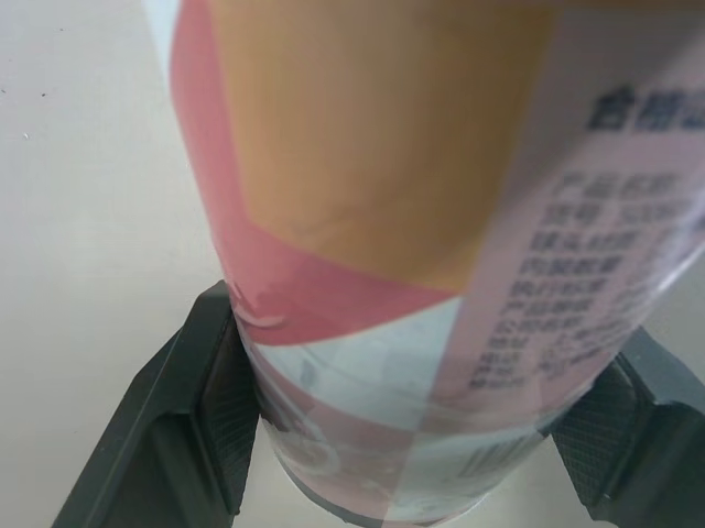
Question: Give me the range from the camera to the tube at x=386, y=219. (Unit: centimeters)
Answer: 4.4 cm

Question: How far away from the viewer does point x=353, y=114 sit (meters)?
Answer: 0.039 m

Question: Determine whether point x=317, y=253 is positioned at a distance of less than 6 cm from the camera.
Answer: yes

